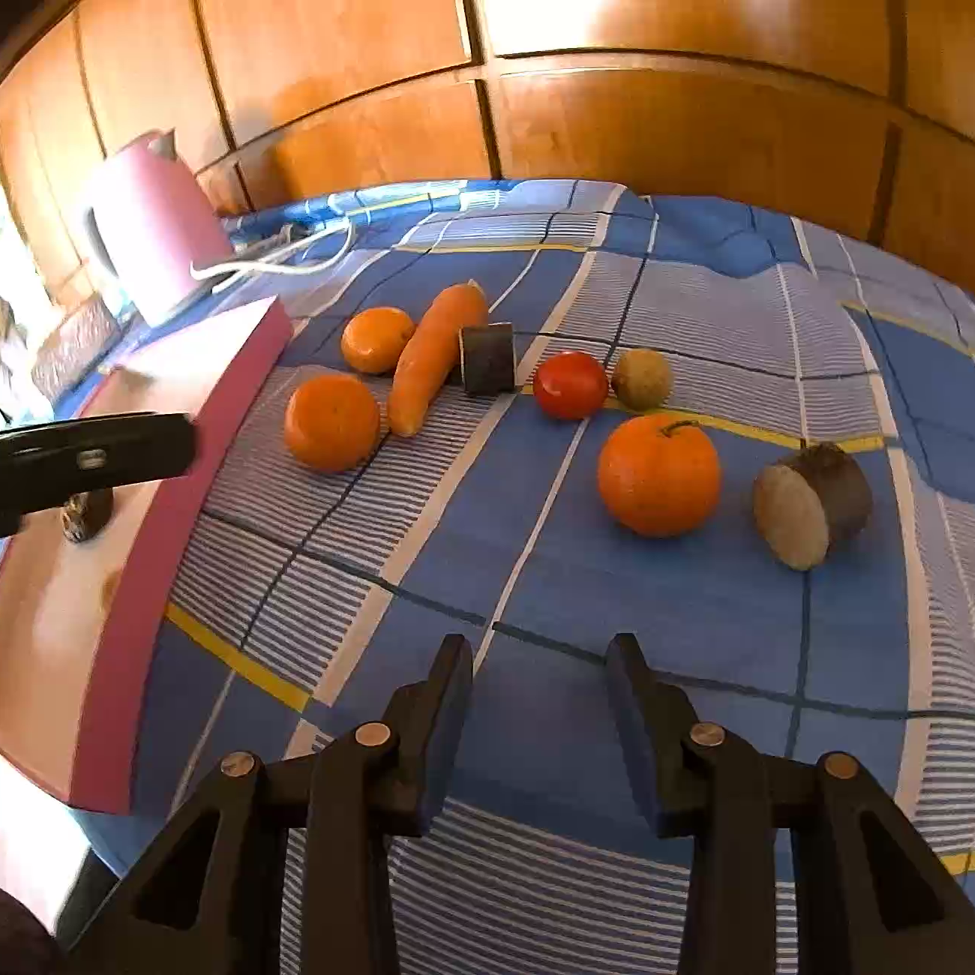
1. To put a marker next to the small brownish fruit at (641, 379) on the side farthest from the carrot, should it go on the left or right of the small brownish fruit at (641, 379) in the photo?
right
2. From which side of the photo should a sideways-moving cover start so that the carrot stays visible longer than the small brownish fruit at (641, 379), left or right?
right
